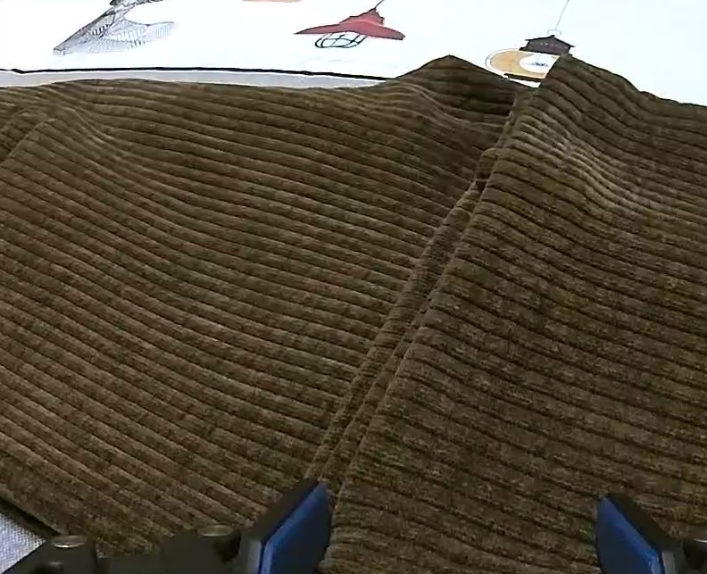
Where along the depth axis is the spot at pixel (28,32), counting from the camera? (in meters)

Its depth is about 0.588 m.

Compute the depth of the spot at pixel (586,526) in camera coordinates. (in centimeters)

I'd say 15.8 cm.

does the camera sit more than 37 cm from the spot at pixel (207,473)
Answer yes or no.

No

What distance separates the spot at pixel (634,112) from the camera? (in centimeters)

Maybe 25.1 cm.

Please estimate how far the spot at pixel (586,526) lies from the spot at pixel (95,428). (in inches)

Just about 6.1 in.

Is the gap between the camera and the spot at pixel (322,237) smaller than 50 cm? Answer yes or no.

Yes

